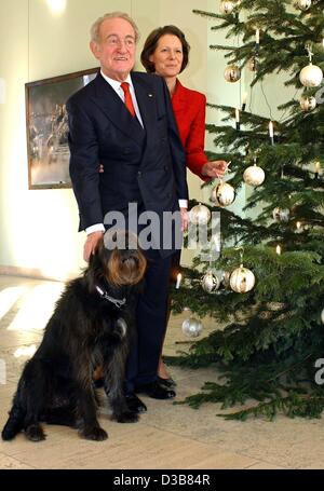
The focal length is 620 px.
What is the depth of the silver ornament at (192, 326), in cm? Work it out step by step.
Edge pixels: (181, 327), (202, 327)
Real size ≈ 9.6 cm
Apparent size = 202 - 181 = 21 px
Depth = focal length · real size / apparent size = 620 · 9.6 / 21 = 283.4 cm
